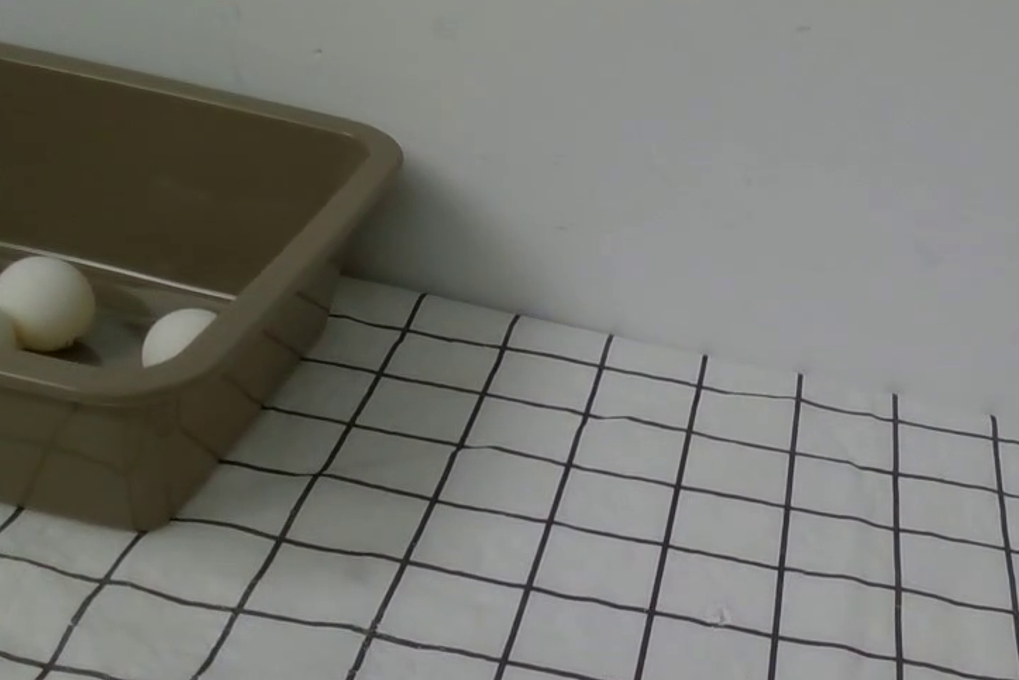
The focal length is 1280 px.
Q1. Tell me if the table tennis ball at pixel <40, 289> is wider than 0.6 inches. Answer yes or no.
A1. Yes.

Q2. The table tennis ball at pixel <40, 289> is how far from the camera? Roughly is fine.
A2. Around 21 inches.

